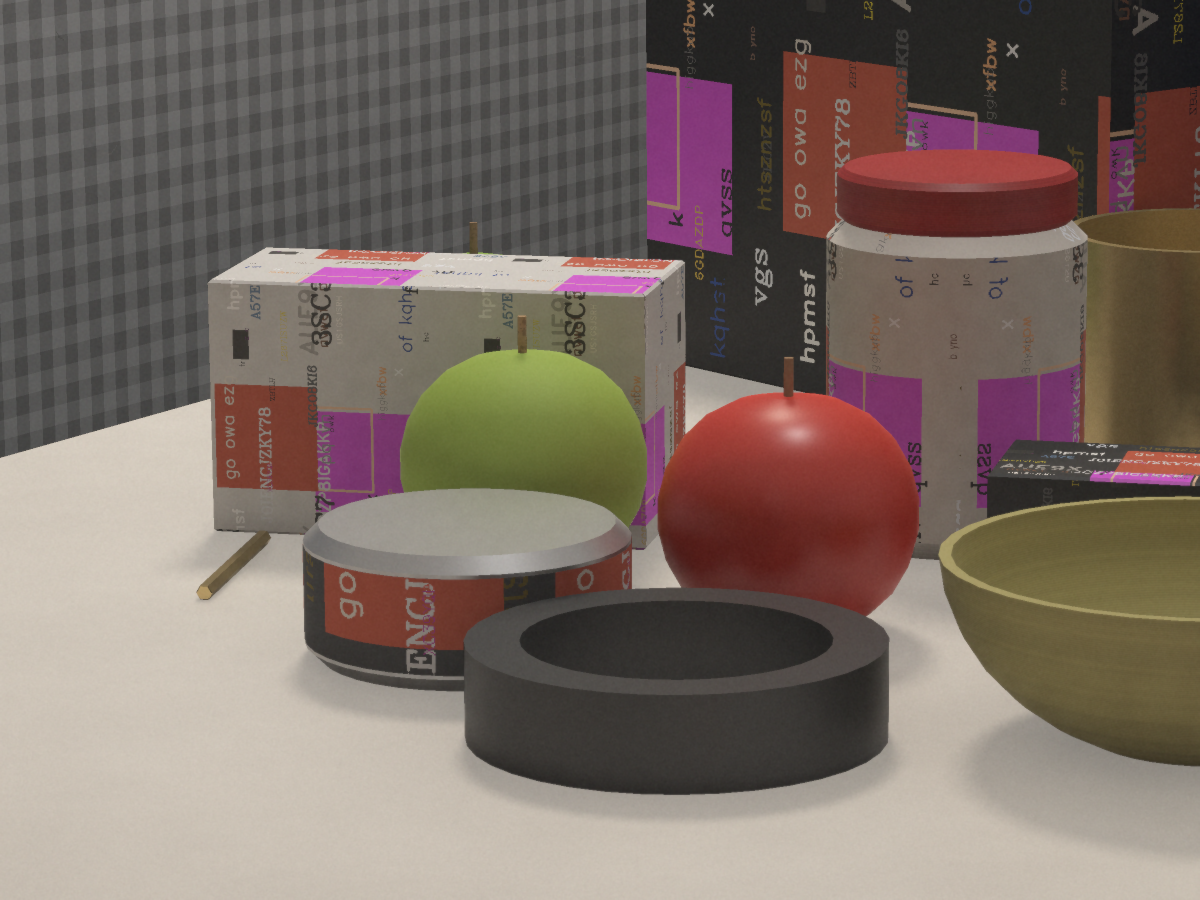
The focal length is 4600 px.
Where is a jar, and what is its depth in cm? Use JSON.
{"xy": [958, 314], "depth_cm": 126.9}
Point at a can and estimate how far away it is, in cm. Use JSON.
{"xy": [445, 575], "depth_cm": 114.7}
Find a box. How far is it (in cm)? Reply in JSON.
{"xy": [386, 337], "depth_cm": 130.8}
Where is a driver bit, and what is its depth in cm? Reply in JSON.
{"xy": [233, 565], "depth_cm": 127.6}
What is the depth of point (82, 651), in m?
1.199
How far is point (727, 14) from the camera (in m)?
1.524
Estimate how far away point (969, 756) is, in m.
1.097
